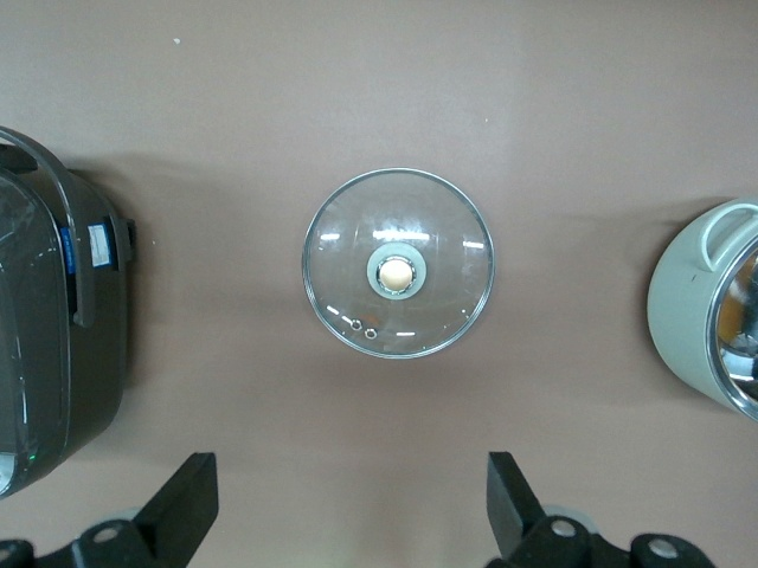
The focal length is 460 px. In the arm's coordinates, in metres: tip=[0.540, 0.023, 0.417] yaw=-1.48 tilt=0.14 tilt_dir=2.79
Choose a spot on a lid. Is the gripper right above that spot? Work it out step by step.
Lid: pixel (398, 260)
Spot straight below the gripper: (392, 275)
Offset right in the picture ≈ 0.006 m
Offset up in the picture ≈ 0.014 m
Picture right, in the arm's axes = (cos(yaw), sin(yaw)) = (cos(-1.48), sin(-1.48)) = (0.091, -0.996)
Picture up, in the arm's axes = (-sin(yaw), cos(yaw)) = (0.996, 0.091)
Move = offset right * picture right + offset up * picture up = 0.006 * (0.091, -0.996) + 0.014 * (0.996, 0.091) = (0.014, -0.005) m
Goal = tip + move = (0.540, 0.023) + (0.014, -0.005) = (0.554, 0.018) m
Distance to move = sqrt(0.014^2 + (-0.005)^2) = 0.015 m
Lined up (within 0.02 m)? 0.015 < 0.02, so yes
